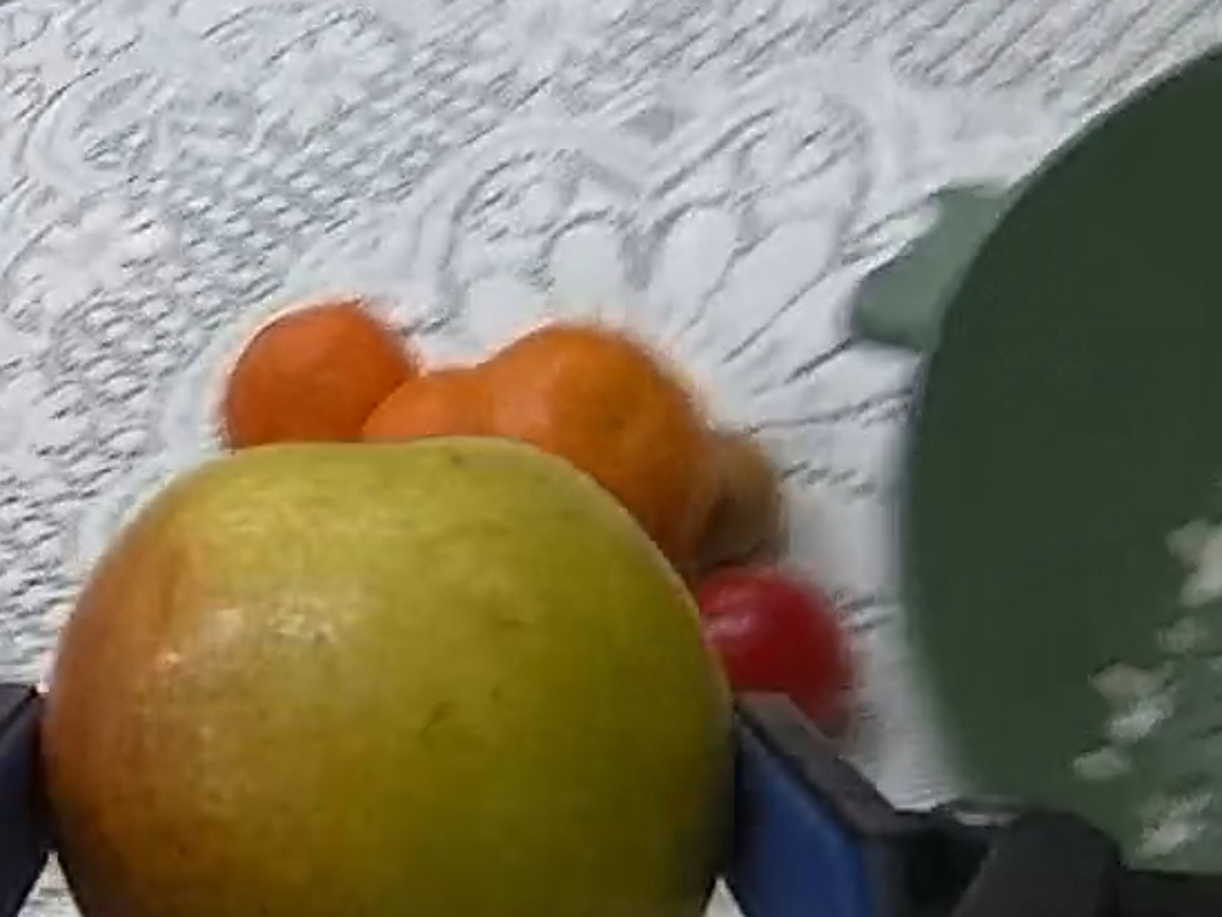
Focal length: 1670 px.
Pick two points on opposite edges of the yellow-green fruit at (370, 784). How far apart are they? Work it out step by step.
Physical span ≈ 5.2 cm
Edge pixels: (45, 784), (728, 784)
Span in the image = 728 - 45 = 683 px
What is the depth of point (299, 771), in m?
0.11
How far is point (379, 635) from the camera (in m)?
0.11
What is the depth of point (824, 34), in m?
0.43
